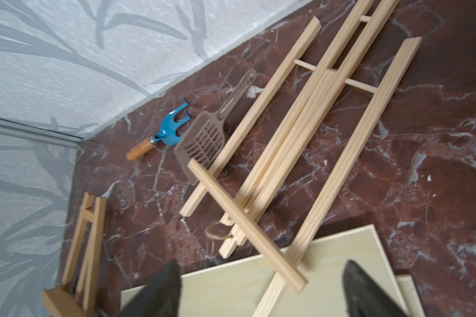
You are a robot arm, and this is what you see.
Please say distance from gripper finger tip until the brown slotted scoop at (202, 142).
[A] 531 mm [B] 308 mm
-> B
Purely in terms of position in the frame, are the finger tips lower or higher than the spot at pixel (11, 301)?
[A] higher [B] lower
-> A
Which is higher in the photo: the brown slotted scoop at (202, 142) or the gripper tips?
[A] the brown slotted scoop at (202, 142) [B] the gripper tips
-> A
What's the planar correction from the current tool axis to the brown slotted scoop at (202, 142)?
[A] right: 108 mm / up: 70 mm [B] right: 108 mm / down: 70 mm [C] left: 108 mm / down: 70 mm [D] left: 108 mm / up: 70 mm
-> C
